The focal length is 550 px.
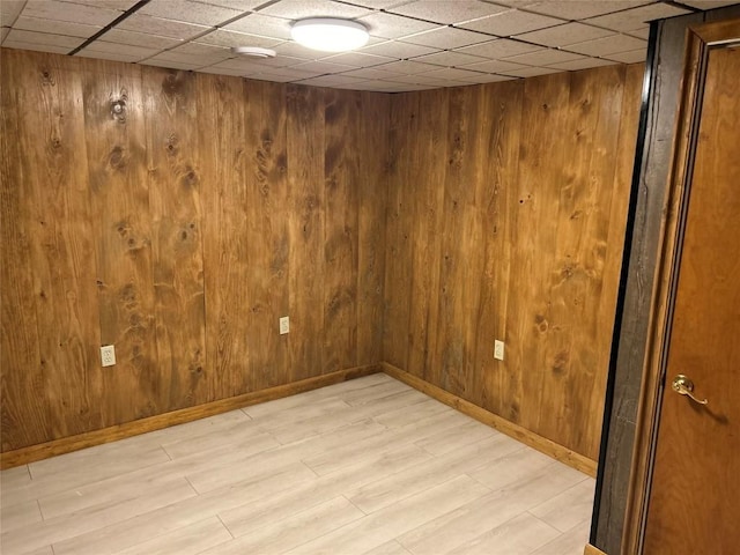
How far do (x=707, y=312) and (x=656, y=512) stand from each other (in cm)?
80

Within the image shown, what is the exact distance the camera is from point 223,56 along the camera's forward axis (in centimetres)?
269

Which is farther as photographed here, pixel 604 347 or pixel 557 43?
pixel 604 347

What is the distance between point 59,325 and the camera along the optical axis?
301 cm

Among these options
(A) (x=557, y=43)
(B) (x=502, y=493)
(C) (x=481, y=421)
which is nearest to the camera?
(A) (x=557, y=43)

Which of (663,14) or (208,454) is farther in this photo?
(208,454)

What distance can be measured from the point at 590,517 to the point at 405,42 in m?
2.37

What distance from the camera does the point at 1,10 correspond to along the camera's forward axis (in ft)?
6.34

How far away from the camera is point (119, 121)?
9.95 ft

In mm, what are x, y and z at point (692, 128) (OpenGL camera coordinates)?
(1086, 501, -1860)

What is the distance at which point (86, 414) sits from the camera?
10.4 ft

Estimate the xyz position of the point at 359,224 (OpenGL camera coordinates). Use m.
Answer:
(-0.08, 0.39, -4.12)

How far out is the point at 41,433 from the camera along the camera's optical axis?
3.04 meters

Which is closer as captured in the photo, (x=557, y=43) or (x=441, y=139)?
(x=557, y=43)

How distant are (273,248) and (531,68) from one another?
1939 millimetres

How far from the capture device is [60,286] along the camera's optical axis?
298 centimetres

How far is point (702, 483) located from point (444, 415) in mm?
1917

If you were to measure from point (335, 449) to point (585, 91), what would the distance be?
2414 millimetres

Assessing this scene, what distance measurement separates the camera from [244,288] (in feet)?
12.0

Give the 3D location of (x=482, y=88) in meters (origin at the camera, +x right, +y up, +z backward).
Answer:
(0.69, 1.16, -3.38)

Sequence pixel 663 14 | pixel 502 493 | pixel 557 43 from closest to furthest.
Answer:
pixel 663 14, pixel 557 43, pixel 502 493

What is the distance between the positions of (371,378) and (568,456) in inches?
64.9

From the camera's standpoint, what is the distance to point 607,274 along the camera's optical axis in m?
2.86
